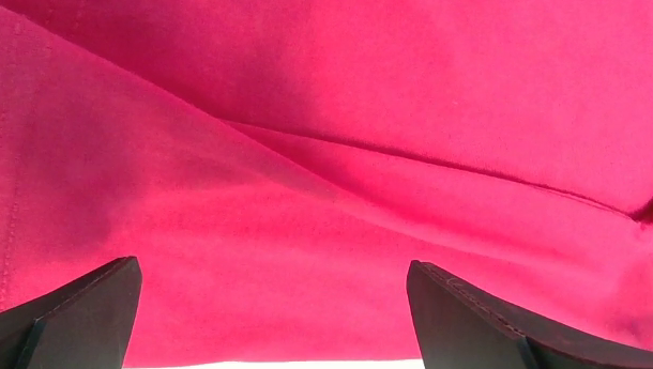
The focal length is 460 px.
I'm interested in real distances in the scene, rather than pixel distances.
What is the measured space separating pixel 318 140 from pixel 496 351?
4.11 inches

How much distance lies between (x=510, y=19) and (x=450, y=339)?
0.471ft

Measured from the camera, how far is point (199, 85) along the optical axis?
148 mm

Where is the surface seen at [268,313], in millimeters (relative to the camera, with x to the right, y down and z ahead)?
(-27, 60, 208)

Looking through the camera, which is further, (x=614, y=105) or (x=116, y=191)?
(x=614, y=105)

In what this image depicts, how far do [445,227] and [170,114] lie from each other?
0.502 feet

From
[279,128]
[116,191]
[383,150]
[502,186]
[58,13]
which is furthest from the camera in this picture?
[502,186]

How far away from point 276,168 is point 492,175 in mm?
128

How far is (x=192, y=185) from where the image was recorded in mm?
157

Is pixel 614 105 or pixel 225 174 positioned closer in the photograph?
pixel 225 174

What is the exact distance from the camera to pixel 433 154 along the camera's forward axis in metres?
0.216

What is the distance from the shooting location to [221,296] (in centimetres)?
19.1

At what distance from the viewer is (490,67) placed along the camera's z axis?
20.8 cm

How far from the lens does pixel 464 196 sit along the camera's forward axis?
24.0 centimetres

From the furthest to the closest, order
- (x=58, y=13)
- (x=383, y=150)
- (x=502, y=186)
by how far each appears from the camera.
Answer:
(x=502, y=186)
(x=383, y=150)
(x=58, y=13)

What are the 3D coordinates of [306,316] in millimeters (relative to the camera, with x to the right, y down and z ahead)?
(-10, 64, 221)

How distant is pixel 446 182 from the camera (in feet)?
0.748

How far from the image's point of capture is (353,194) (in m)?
0.195

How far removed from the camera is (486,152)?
0.233 meters

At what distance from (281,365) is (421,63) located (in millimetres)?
161

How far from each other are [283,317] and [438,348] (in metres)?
0.106

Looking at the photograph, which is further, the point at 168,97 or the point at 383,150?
the point at 383,150

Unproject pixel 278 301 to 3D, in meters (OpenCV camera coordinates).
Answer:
(-0.022, 0.054, 0.209)
